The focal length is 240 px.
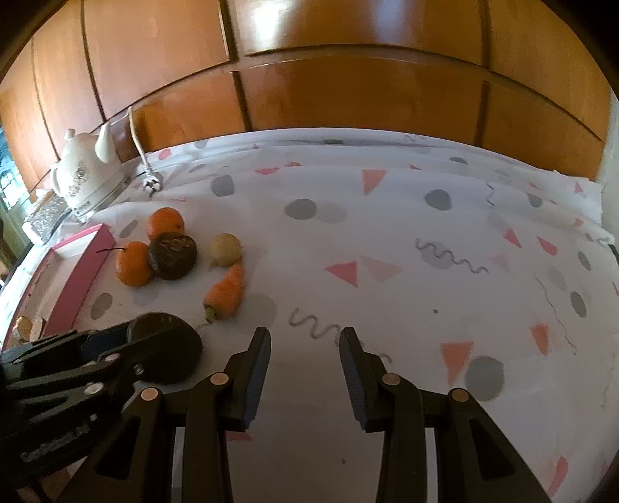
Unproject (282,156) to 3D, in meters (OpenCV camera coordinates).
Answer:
(-0.029, -0.155, 0.299)

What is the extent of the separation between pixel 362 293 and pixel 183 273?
5.38 inches

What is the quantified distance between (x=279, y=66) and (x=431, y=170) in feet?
0.871

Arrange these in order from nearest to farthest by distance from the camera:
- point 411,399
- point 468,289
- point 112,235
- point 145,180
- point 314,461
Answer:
1. point 411,399
2. point 314,461
3. point 468,289
4. point 112,235
5. point 145,180

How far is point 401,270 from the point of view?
0.164m

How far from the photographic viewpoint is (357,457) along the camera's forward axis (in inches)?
3.47

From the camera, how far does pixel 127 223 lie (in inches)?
9.75

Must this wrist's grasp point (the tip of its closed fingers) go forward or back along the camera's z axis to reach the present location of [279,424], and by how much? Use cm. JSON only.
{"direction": "back", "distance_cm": 2.5}

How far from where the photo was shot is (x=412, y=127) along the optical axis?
289mm

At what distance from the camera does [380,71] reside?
0.238 m

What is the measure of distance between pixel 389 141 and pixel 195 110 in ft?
1.097

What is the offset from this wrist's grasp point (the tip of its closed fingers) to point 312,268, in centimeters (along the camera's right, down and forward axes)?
(0.5, -3.7, 4.4)

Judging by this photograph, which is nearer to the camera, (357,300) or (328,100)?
(357,300)

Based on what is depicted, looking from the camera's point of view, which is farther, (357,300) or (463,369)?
(357,300)

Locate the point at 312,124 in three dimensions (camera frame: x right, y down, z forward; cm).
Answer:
(1.3, -22.9, 32.4)

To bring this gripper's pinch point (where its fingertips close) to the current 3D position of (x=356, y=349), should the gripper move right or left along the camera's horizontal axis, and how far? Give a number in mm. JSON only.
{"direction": "right", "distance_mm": 22}

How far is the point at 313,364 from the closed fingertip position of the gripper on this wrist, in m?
0.017

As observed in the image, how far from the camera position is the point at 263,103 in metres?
0.310

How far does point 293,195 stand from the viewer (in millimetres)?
232

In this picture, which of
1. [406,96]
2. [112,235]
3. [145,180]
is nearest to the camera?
[112,235]

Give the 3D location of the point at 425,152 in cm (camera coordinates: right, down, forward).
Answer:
(17.2, -16.7, 27.8)

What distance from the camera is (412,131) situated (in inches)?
11.60

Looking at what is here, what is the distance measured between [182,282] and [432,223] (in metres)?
0.222

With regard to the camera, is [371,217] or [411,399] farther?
[371,217]

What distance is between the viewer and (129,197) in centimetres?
31.6

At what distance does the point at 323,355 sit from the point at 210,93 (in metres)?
0.421

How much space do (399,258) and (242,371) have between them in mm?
139
